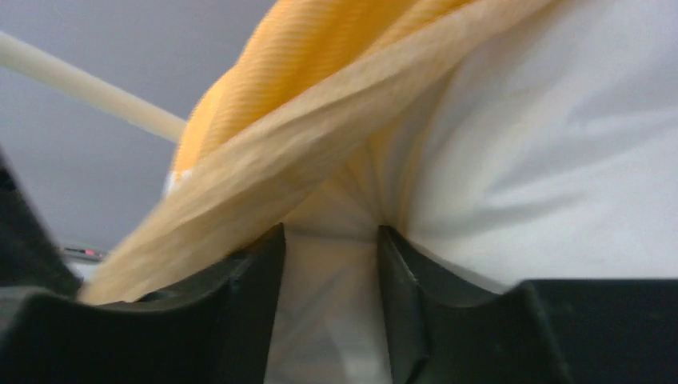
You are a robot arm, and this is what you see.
Prompt: I wonder if the pillowcase near x=320, y=73 is further away from the camera than pixel x=94, y=147.
A) Yes B) No
Response: B)

